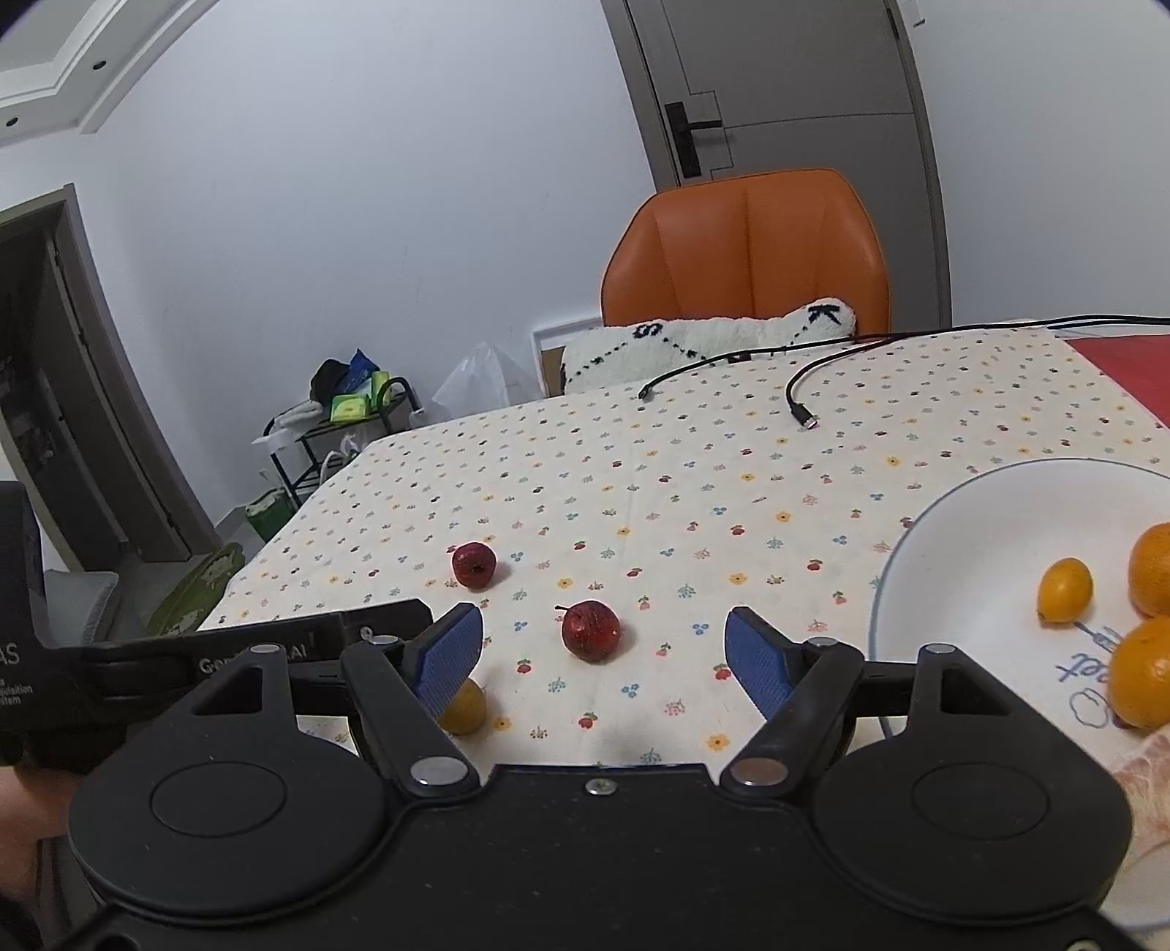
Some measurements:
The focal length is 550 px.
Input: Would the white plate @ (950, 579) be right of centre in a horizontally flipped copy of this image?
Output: no
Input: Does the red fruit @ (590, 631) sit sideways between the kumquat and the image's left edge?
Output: yes
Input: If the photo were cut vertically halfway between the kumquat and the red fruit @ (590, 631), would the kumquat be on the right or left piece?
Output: right
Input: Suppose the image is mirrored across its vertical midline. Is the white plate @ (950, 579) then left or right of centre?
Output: left
